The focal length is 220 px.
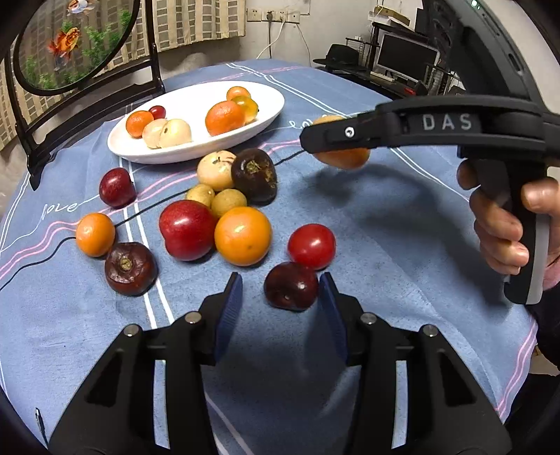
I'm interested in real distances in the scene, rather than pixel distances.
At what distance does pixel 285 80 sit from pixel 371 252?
409 mm

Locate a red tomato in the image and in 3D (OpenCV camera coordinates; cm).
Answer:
(311, 245), at (1.9, 1.5, 13.1)

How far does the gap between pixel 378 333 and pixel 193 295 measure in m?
0.114

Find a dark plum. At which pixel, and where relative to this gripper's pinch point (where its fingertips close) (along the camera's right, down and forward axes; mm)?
(290, 285), offset (6, -1, -20)

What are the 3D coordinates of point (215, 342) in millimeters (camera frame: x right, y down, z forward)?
(-23, 43, 65)

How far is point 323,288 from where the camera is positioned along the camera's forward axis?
0.109 metres

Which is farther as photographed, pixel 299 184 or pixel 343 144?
pixel 299 184

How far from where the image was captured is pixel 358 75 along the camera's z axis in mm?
899

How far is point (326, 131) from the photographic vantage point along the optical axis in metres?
0.115

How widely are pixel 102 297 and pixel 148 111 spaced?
26.2cm

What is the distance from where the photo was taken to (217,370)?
9.7cm

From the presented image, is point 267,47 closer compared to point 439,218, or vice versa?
point 439,218

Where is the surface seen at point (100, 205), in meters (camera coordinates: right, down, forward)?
(-0.196, -0.018, 0.174)

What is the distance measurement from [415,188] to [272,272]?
18.2 cm

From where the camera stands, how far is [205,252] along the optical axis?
13.7 centimetres

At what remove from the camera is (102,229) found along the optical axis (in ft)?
0.427

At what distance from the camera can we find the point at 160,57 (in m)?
0.678

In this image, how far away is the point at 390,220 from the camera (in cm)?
16.9

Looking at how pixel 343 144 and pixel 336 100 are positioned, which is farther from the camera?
pixel 336 100
